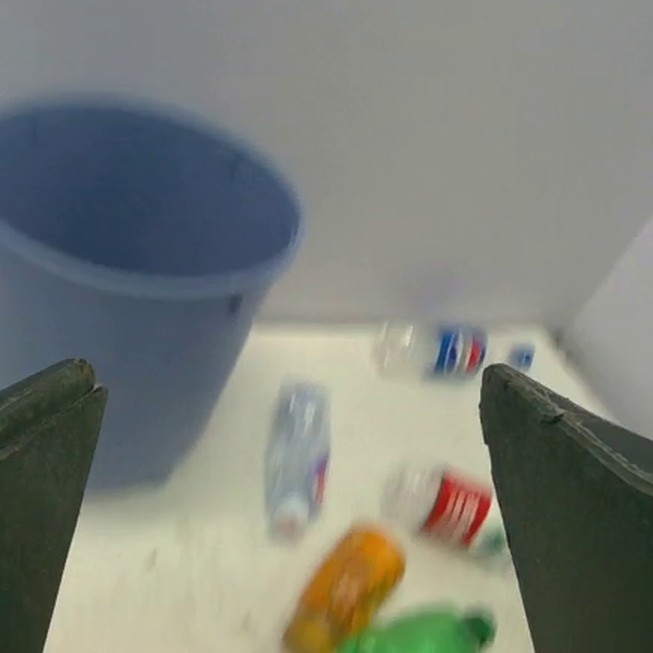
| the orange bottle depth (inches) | 20.3 |
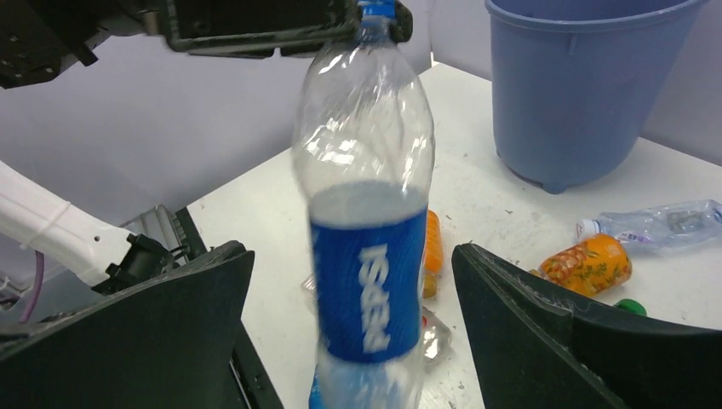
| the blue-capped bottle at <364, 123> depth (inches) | 5.3 |
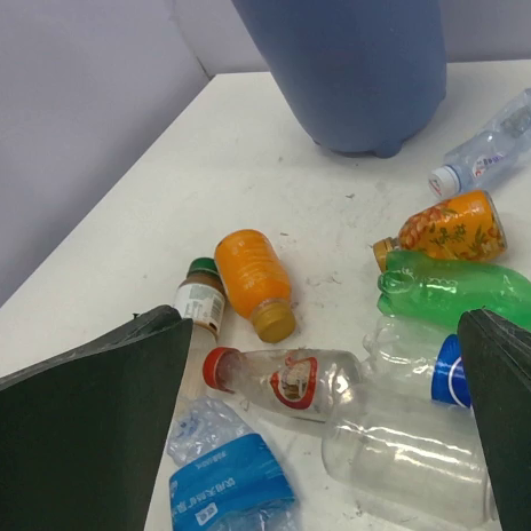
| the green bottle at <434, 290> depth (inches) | 15.8 |
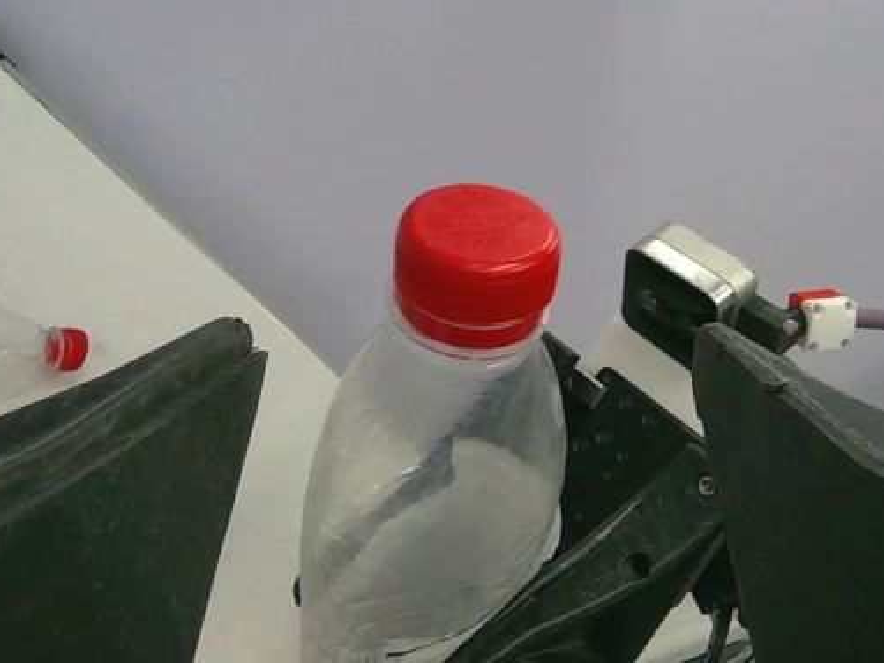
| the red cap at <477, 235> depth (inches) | 5.5 |
